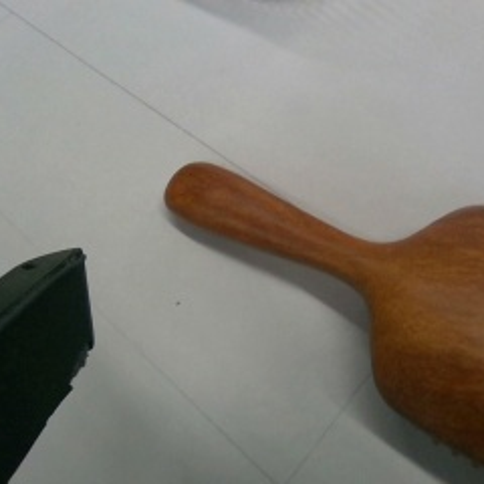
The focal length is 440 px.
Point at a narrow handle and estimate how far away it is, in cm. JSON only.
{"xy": [210, 196], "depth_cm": 18.5}
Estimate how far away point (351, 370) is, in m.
0.171
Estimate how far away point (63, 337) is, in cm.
7.9
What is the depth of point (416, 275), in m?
0.144
